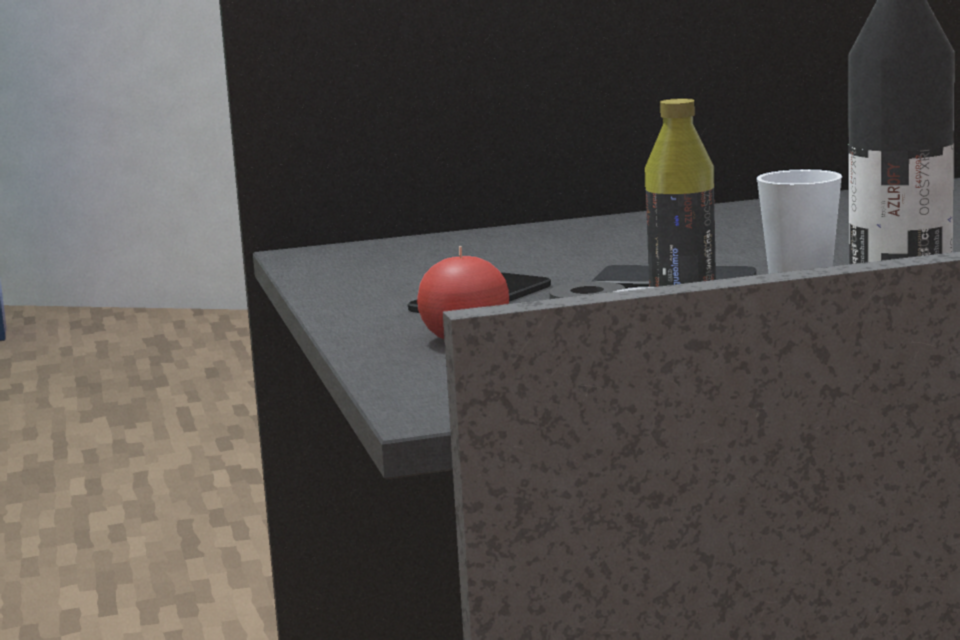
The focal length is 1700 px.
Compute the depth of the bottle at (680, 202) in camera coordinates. Its depth is about 152 centimetres.
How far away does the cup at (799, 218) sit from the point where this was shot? Around 155 centimetres.
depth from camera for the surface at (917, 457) Somewhere near 102 centimetres.
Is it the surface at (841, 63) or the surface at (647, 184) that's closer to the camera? Going with the surface at (647, 184).
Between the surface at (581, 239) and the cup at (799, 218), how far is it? approx 42 centimetres
